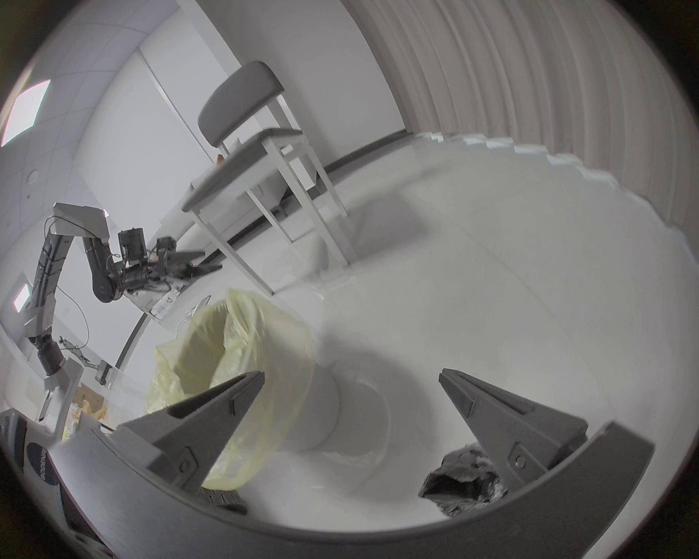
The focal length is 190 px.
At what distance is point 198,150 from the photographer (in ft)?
4.75

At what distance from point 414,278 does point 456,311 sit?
0.14 m

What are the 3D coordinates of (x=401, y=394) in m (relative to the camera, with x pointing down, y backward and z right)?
(0.196, -0.290, 0.090)

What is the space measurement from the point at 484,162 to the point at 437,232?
1.886 ft

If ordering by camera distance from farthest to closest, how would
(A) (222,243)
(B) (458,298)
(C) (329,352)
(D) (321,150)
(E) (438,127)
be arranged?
(D) (321,150)
(E) (438,127)
(A) (222,243)
(C) (329,352)
(B) (458,298)

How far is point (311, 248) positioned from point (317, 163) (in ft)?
1.19

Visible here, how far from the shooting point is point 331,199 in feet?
3.90

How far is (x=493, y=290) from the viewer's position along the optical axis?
326 mm

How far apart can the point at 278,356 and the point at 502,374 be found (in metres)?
0.33

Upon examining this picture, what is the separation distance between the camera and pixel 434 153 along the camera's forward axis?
3.289 feet

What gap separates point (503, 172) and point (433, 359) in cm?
78.8

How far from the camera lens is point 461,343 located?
29.8 cm

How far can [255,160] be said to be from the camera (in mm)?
377

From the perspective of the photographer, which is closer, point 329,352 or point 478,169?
point 329,352

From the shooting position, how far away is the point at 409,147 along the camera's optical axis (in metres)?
1.33

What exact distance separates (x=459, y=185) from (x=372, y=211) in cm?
37.9

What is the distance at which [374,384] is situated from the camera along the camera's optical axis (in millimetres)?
322

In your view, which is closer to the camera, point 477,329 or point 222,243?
point 477,329

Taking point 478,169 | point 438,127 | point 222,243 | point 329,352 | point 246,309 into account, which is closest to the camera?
point 246,309

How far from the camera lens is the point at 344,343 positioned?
41.7cm

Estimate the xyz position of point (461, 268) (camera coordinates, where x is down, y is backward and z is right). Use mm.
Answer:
(-30, -401, 262)

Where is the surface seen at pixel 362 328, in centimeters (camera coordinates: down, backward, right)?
(10.8, -42.3, 3.1)

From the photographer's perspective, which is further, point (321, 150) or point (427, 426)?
point (321, 150)
